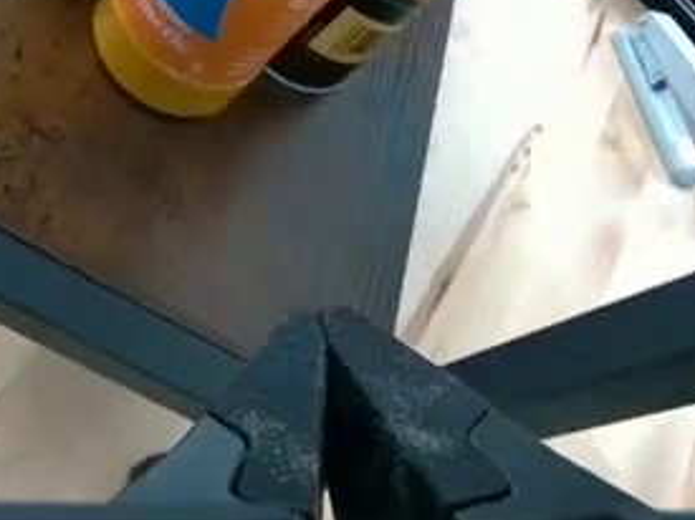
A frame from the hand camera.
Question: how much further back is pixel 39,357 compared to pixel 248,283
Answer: About 68 mm.

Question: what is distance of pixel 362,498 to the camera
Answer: Approximately 83 mm.

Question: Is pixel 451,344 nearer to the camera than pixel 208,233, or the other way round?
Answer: Going with pixel 208,233.

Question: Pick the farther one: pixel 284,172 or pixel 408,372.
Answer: Pixel 284,172 is the farther one.

